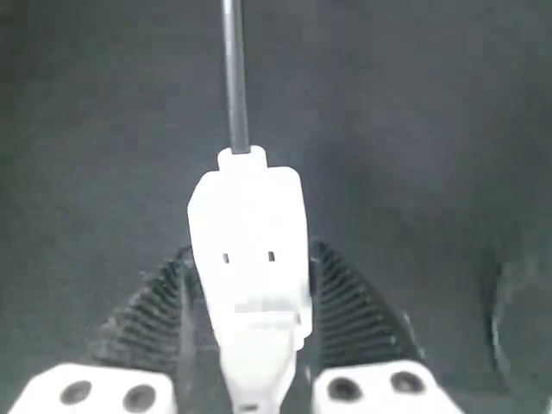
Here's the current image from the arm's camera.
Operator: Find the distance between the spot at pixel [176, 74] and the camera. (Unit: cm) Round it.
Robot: 14 centimetres
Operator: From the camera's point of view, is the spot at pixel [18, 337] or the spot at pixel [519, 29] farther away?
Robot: the spot at pixel [18, 337]
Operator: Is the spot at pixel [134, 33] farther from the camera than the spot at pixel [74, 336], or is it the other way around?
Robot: the spot at pixel [74, 336]
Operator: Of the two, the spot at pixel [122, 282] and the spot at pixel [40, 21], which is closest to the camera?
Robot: the spot at pixel [40, 21]
